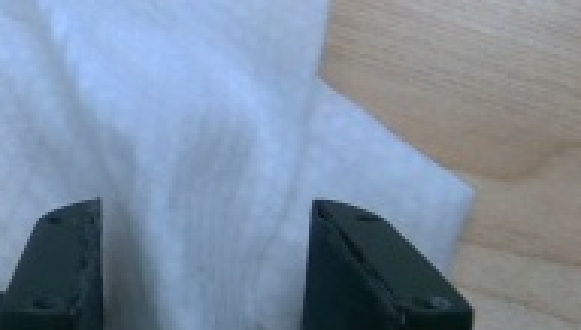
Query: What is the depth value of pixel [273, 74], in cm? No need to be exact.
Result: Roughly 12 centimetres.
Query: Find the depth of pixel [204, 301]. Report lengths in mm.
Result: Approximately 89 millimetres.
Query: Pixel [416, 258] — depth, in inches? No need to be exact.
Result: It's about 3 inches away.
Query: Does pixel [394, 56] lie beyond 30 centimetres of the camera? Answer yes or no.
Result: No.
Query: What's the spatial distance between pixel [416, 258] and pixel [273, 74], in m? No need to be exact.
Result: Around 0.05 metres.
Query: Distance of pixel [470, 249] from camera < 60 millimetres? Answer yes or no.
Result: No.
